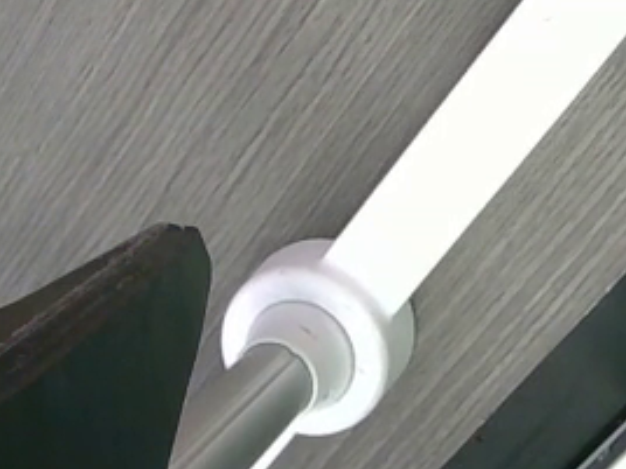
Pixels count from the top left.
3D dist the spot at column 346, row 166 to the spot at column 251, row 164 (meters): 0.03
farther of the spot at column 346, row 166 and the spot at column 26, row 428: spot at column 346, row 166
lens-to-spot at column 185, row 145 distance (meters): 0.32
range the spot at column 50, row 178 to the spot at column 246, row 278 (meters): 0.08
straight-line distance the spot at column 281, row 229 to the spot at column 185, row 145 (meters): 0.04
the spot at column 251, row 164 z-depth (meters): 0.31
